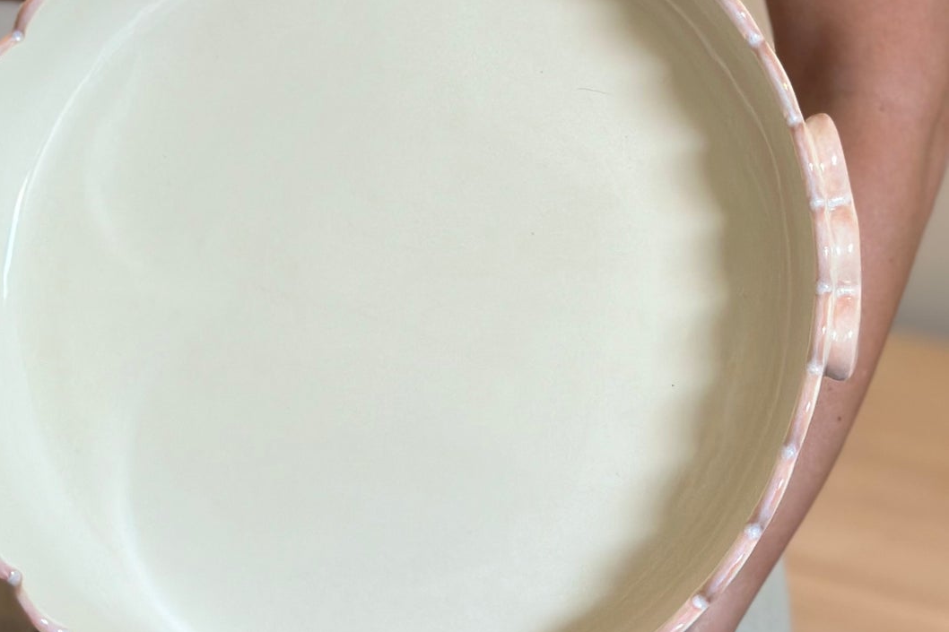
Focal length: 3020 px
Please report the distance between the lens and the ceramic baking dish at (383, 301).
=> Approx. 100.2 centimetres.
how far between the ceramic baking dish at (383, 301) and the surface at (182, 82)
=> Approx. 10.0 centimetres.
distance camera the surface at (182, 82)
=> Approx. 101.6 centimetres.
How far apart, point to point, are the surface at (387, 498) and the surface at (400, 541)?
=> Approx. 1.4 centimetres.
